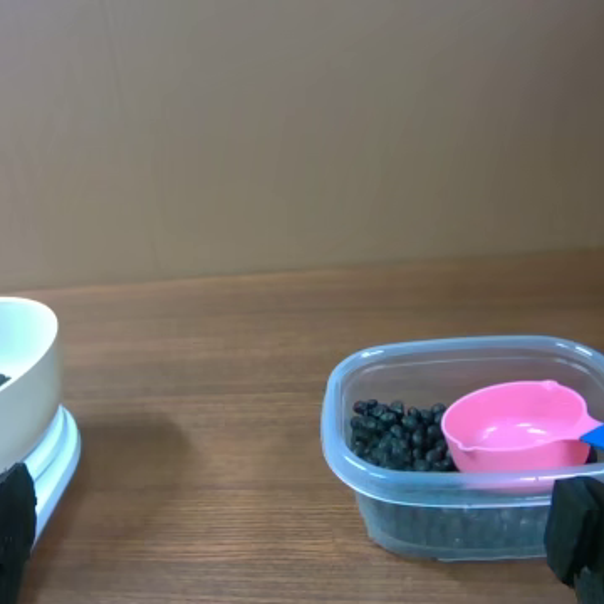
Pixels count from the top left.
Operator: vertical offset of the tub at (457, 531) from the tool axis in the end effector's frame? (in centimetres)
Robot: Down by 13.7 centimetres
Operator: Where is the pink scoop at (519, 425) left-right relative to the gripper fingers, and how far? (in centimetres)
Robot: Right by 11.8 centimetres
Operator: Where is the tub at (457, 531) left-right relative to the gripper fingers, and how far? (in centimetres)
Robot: Right by 7.5 centimetres
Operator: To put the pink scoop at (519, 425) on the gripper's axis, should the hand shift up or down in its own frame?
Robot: Down
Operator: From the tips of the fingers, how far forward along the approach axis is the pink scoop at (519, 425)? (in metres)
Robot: Around 0.169 metres
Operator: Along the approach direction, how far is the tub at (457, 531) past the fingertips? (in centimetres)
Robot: Around 11.9 centimetres
